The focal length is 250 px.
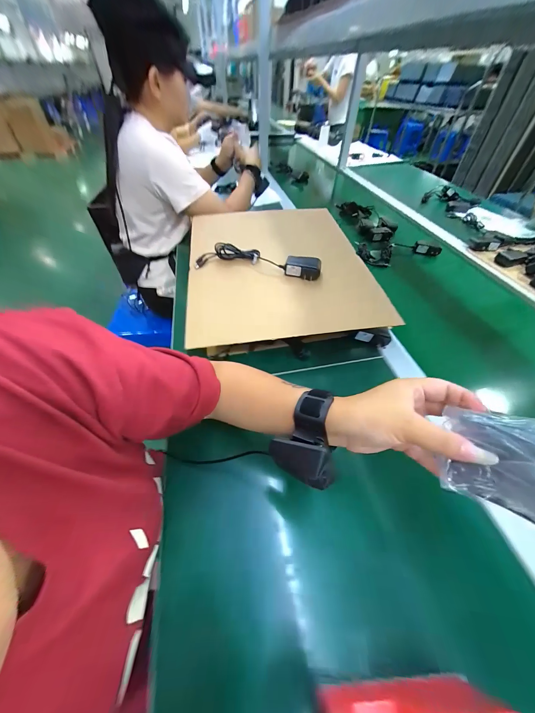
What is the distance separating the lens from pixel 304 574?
0.954ft

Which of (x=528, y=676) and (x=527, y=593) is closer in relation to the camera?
(x=528, y=676)

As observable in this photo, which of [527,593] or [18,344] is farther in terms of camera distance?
[527,593]

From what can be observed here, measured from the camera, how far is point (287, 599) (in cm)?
27.5

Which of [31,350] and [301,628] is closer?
[31,350]

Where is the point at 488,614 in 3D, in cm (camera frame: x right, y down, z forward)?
(21.4, 24.9, 24.0)

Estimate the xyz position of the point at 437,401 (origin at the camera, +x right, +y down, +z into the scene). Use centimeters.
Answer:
(15.6, 4.2, 22.8)

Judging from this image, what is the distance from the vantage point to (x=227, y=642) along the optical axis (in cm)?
25.0

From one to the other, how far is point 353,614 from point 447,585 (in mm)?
104

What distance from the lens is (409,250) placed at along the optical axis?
77.3cm

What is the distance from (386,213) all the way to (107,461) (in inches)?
49.33

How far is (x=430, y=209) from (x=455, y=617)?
1371mm

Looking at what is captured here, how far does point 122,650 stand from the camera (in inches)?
7.72

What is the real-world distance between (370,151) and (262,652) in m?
2.180

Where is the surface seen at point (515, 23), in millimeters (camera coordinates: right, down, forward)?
(584, -787, 586)

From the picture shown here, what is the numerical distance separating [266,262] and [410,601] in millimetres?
550

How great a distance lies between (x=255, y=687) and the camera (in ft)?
0.732

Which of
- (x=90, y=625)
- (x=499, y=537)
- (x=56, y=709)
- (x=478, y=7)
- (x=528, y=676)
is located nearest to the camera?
(x=56, y=709)

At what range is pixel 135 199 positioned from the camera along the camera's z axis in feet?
2.332

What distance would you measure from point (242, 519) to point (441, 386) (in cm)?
28.6

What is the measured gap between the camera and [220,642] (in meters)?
0.249

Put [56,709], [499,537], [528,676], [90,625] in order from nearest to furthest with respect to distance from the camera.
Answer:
[56,709] < [90,625] < [528,676] < [499,537]

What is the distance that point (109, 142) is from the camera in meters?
0.659
